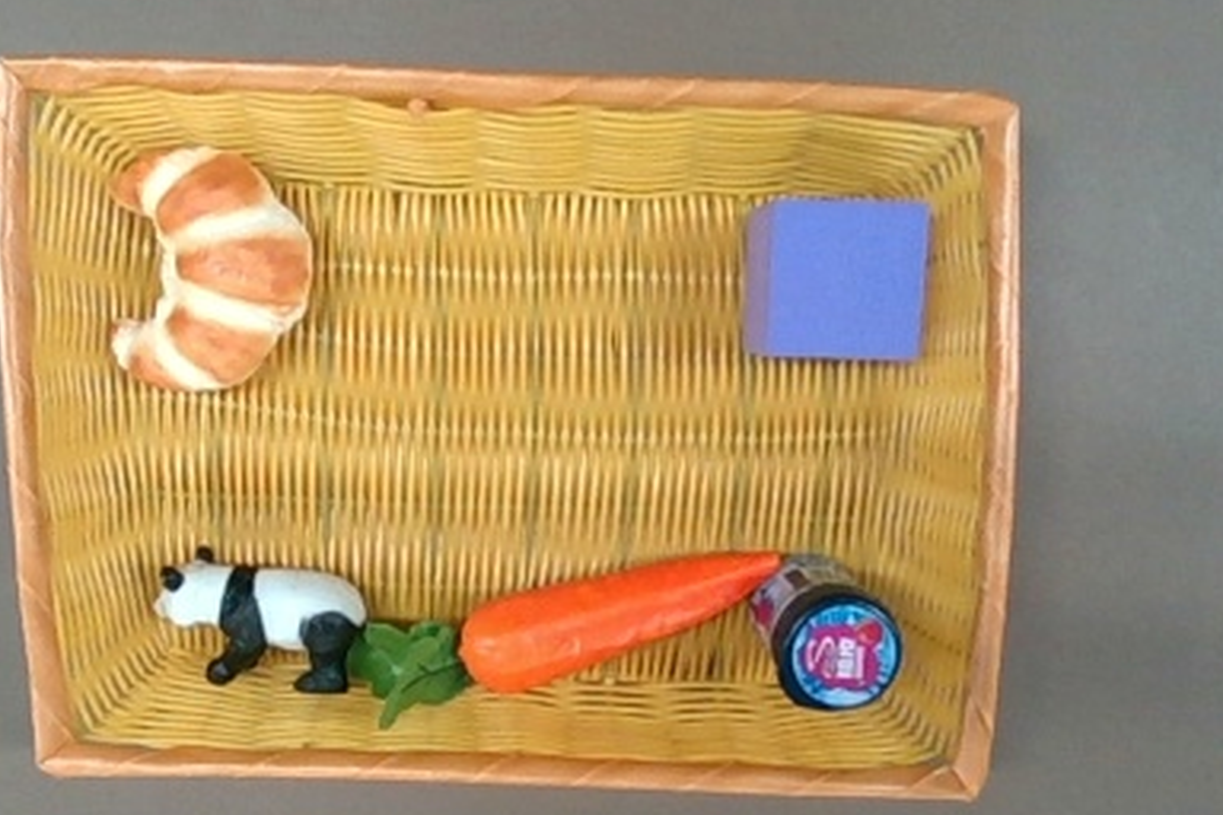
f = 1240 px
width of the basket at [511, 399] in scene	27.9 cm
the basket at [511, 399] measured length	39.6 cm
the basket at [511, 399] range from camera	54.5 cm
